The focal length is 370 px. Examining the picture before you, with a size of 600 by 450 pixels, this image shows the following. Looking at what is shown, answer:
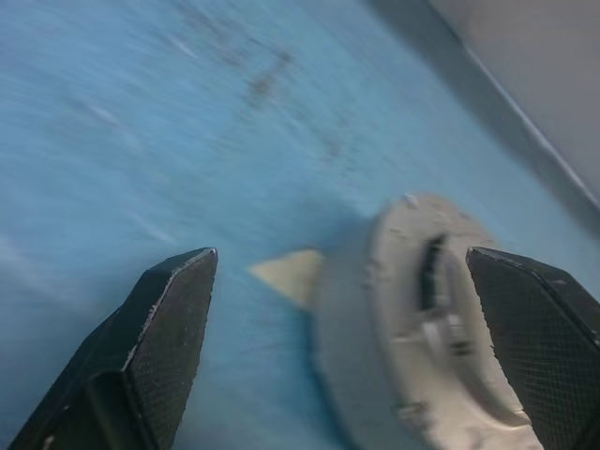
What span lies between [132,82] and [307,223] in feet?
0.276

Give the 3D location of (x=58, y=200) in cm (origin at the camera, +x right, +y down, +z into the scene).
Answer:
(-6.4, -0.7, 9.6)

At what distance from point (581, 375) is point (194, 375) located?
8.1 centimetres

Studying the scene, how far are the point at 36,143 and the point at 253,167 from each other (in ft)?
0.239

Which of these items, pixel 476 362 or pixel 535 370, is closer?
pixel 535 370

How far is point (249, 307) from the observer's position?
0.382ft

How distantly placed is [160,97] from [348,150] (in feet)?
0.335

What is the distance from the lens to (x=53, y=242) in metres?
0.091

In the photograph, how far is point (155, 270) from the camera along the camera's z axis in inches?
3.09

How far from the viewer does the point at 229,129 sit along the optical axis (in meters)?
0.150

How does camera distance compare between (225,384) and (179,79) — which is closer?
(225,384)

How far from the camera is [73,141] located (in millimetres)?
107

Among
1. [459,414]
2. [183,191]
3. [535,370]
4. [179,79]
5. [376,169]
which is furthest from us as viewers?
[376,169]

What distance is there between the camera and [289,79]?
0.197 meters

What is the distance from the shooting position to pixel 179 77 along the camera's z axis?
146 millimetres

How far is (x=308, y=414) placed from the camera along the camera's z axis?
0.112 meters

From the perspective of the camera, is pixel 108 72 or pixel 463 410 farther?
pixel 108 72

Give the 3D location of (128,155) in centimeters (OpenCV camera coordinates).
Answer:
(-5.5, -2.3, 11.6)

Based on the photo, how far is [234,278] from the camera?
11.9cm

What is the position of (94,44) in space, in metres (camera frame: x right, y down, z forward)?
(-0.073, -0.064, 0.128)

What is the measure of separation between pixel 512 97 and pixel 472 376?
0.500 metres

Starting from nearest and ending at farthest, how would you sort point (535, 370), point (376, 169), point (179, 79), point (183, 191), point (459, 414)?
1. point (535, 370)
2. point (459, 414)
3. point (183, 191)
4. point (179, 79)
5. point (376, 169)

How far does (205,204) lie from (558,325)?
10.2 centimetres
